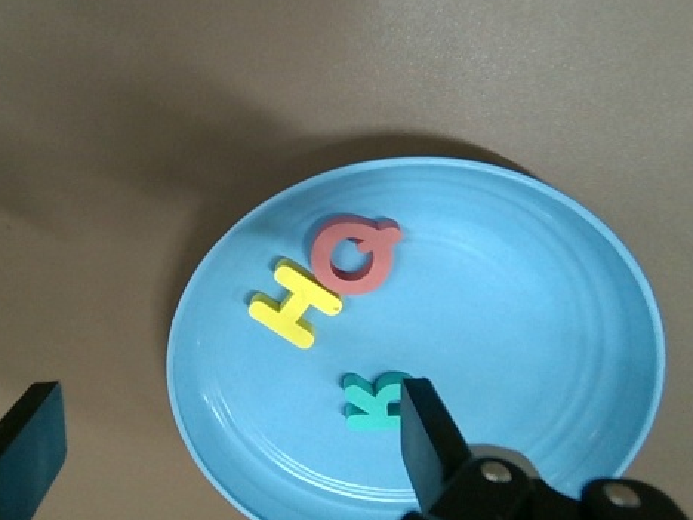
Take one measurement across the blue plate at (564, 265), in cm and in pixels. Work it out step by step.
True size ≈ 19.1 cm
Edge pixels: (168, 383), (654, 297)
Size in pixels = √((654 − 168)² + (383 − 297)²) = 494 px
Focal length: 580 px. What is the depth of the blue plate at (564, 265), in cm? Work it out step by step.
Distance from the camera = focal length × true size / size in pixels = 580 × 19.1 / 494 = 22.4 cm
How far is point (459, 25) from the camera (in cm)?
20.9
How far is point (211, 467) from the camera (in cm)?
25.2
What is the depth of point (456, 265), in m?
0.23
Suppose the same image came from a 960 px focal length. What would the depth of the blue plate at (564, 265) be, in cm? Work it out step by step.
Distance from the camera = focal length × true size / size in pixels = 960 × 19.1 / 494 = 37.1 cm
